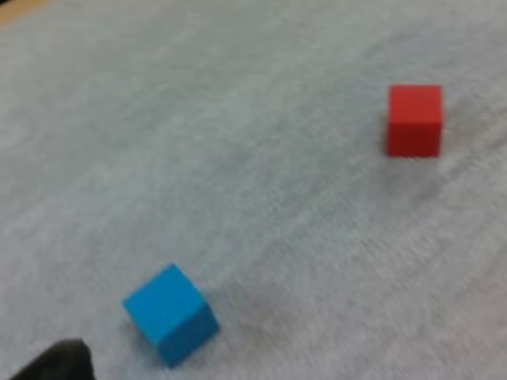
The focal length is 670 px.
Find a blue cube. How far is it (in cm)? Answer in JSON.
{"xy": [169, 310], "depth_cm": 35.7}
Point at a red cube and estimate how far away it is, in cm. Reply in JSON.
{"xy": [416, 109], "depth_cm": 44.5}
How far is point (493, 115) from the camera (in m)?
0.472
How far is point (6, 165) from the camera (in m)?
0.476
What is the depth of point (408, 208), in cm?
42.5
